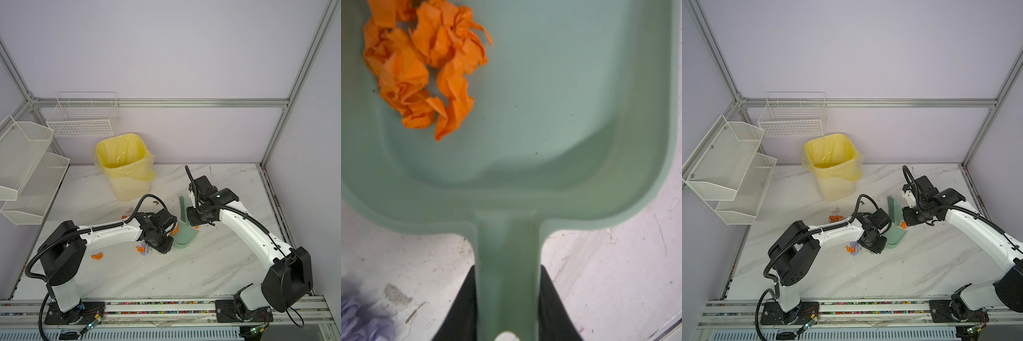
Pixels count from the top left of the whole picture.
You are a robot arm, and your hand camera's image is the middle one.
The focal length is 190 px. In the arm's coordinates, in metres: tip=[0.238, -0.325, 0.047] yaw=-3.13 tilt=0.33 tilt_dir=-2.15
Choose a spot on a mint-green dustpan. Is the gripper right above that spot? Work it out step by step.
Mint-green dustpan: pixel (535, 118)
Going straight down, the gripper lands at: (507, 279)
Error right in the picture ≈ 0.019 m
Error up in the picture ≈ 0.073 m
Picture right, in the arm's axes = (cos(yaw), sin(yaw)) = (cos(-3.13), sin(-3.13)) = (-1.000, -0.012)
Picture up, in the arm's axes = (-sin(yaw), cos(yaw)) = (0.012, -1.000)
Move = error right × picture right + error up × picture up = 0.019 × (-1.000, -0.012) + 0.073 × (0.012, -1.000) = (-0.018, -0.073) m
New position = tip + move = (0.238, -0.325) + (-0.018, -0.073) = (0.220, -0.398) m
Distance to move = √((-0.018)² + (-0.073)²) = 0.075 m
Lined up (within 0.02 m)? 0.075 ≥ 0.02, so no
